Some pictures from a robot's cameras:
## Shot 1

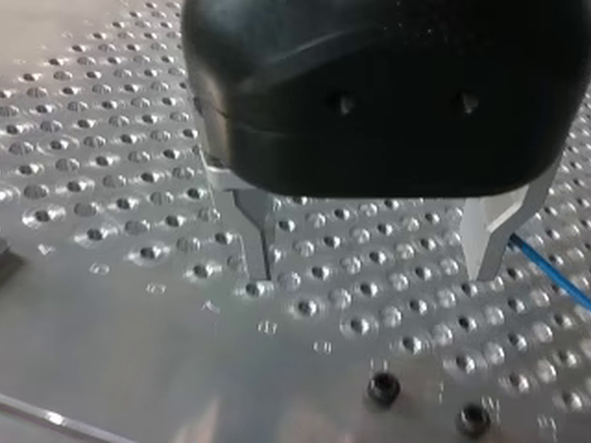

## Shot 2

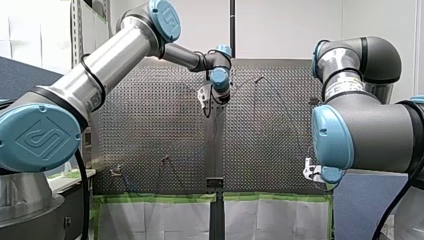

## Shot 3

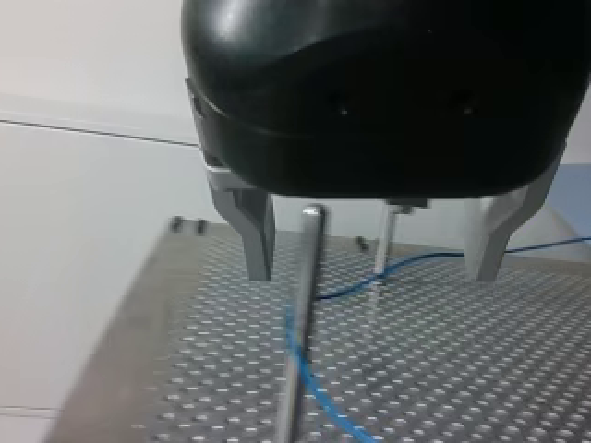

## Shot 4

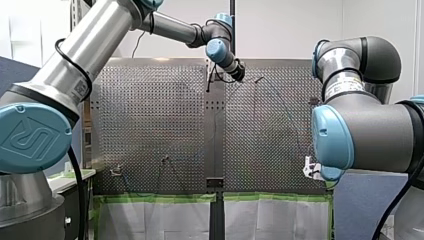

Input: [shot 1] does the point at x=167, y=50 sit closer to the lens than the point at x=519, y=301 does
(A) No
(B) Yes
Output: (A)
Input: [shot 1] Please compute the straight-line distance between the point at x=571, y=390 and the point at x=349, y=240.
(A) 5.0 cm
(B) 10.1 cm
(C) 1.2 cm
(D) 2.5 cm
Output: (B)
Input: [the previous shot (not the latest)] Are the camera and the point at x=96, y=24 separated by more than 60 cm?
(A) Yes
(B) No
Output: (A)
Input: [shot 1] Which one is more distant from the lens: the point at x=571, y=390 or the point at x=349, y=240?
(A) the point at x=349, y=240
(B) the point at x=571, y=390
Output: (A)
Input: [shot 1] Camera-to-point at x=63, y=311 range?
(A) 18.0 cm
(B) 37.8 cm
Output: (A)
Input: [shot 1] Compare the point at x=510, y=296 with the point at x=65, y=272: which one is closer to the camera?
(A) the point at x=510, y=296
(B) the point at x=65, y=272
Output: (B)
